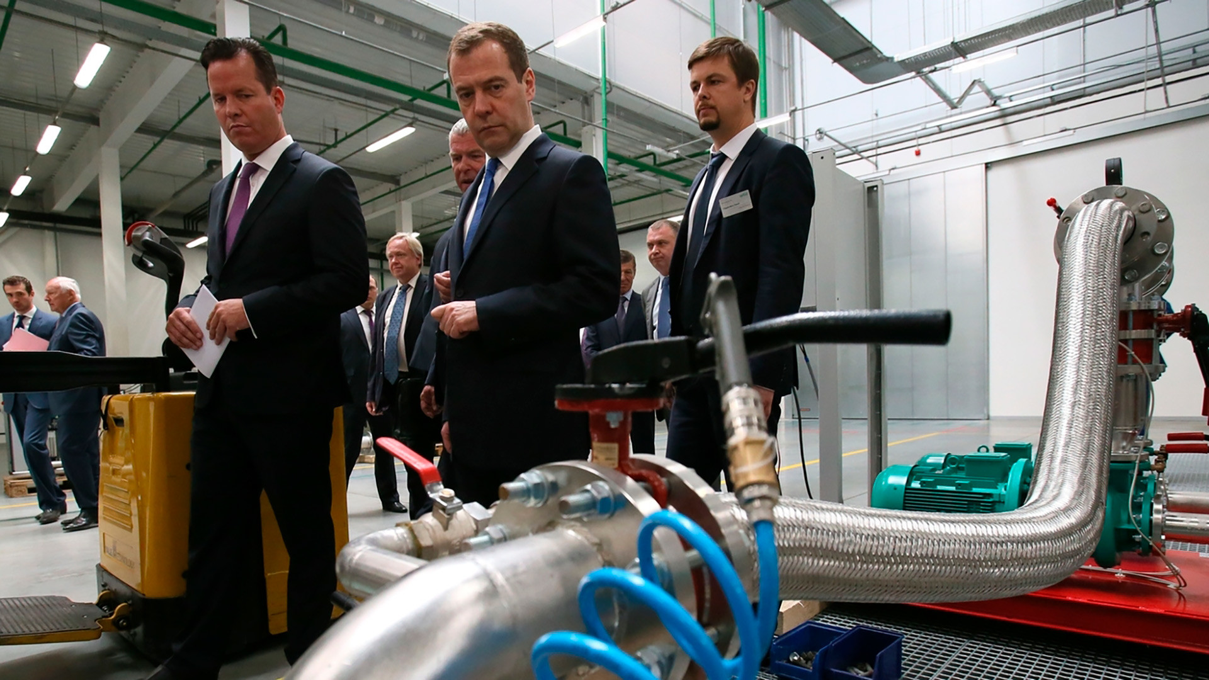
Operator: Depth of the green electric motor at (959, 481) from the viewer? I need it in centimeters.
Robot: Approx. 297 cm.
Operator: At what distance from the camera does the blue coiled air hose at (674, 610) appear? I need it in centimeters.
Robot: Approx. 90 cm.
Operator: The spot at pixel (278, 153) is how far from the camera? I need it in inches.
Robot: Approx. 102 in.
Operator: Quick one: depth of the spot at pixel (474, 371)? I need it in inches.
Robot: Approx. 84 in.
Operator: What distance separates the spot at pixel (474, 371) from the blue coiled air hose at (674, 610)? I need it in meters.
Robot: Approx. 1.32 m.
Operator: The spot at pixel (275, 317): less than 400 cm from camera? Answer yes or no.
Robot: Yes.
